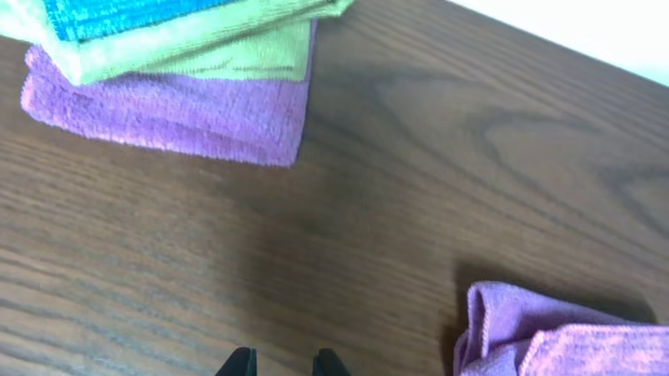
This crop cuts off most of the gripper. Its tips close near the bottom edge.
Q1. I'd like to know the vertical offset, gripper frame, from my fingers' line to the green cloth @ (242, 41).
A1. Up: 6.6 cm.

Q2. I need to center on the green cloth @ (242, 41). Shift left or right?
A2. Left.

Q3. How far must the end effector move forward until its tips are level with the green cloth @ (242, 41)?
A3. About 16.3 cm.

